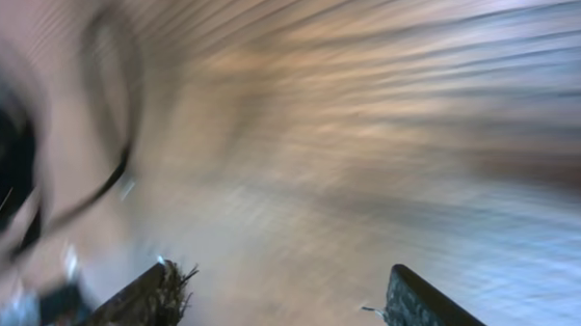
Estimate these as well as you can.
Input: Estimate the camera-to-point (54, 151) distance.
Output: 23.8 inches
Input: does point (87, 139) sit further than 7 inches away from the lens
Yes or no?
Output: yes
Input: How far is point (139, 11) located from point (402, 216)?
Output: 8.9 inches
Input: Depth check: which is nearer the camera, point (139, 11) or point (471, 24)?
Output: point (471, 24)
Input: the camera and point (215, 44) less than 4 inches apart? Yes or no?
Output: no
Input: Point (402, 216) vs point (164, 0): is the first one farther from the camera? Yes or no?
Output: no
